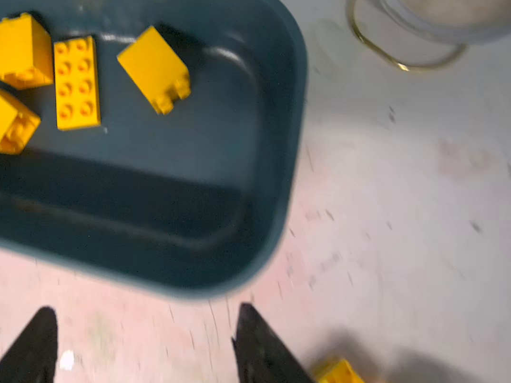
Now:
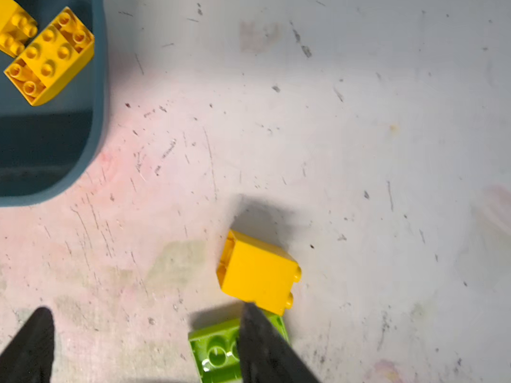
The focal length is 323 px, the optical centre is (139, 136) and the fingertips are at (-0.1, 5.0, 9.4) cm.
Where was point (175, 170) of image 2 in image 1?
[334, 288]
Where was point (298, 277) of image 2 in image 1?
out of view
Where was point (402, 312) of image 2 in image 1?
out of view
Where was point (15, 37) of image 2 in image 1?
[169, 97]
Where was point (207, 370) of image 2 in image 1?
out of view
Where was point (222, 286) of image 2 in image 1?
out of view
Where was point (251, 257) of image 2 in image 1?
out of view
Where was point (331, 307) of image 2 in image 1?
out of view
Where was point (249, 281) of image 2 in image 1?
out of view
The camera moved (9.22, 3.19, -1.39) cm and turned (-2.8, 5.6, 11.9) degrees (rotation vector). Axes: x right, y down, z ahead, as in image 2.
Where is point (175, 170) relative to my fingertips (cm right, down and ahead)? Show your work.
In image 1: (334, 288)
Lens distortion: small
Without the rotation = (334, 288) rotated by (2.8, -5.6, -11.9) degrees = (313, 225)
Shift in x = 313 - 175 = 138 px
Pixels from centre = 313 - 139 = 174 px
Depth = (focal length × move right - pixels from centre × move ahead) / shift = (323 × 9.22 - 174 × (-1.39)) / 138 = (2978.06 - (-241.86)) / 138 = 3219.92 / 138 = 23.3 cm
Right of the camera ≈ 2.6 cm
Down from the camera ≈ 2.3 cm
From the fingertips = (right, down, depth) - fingertips = (2.6, 2.3, 23.3) - (-0.1, 5.0, 9.4) = (2.7, -2.7, 13.9) cm
Between the fingers? no
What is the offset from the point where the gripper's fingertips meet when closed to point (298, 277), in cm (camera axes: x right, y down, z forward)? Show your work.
In image 1: out of view, so can't triangulate
Estimated depth ≈ 19.7 cm
Right of the camera ≈ 9.6 cm
Down from the camera ≈ 8.0 cm
From the fingertips = (right, down, depth) - fingertips = (9.6, 8.0, 19.7) - (-0.1, 5.0, 9.4) = (9.7, 3.0, 10.3) cm
Between the fingers? no
